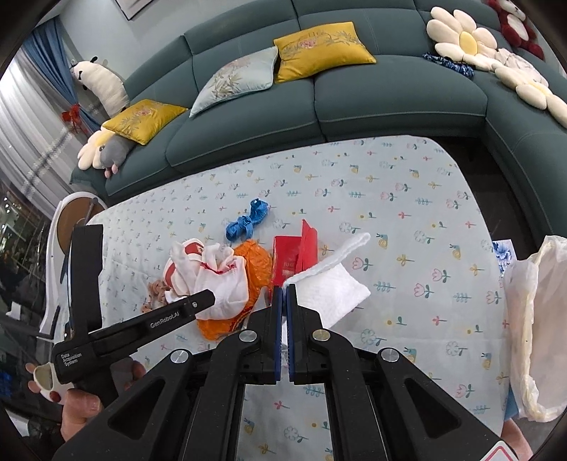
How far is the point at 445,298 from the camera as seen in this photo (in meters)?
0.186

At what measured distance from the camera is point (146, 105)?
3.317ft

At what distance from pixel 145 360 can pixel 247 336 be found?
1.043 ft

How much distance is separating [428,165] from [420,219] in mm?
112

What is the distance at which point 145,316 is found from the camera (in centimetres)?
12.2

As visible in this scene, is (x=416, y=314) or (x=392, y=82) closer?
(x=416, y=314)

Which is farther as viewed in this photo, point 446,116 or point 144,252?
point 446,116

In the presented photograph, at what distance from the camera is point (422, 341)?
0.574 feet

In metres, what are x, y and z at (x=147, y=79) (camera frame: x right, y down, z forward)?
(-1.012, -1.170, 1.060)

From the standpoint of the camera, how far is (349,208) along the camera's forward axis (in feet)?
0.951

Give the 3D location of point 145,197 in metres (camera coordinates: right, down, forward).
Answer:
(-0.400, -0.118, 0.531)

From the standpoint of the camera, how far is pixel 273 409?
185 millimetres

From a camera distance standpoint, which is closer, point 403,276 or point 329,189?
point 403,276

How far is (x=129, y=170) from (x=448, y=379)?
1417 mm

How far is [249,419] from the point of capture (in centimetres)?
18.3

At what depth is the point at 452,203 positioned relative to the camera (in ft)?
0.774

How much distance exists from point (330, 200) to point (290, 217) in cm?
6.2

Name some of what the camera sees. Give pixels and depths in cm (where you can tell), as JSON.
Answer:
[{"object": "teal sofa", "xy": [354, 96], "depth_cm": 59.4}, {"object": "sock", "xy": [220, 284], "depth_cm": 23.3}, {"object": "white tissue", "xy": [330, 287], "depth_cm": 15.6}, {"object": "floral tablecloth", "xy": [408, 220], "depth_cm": 25.0}, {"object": "pale plastic bag", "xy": [535, 326]}]
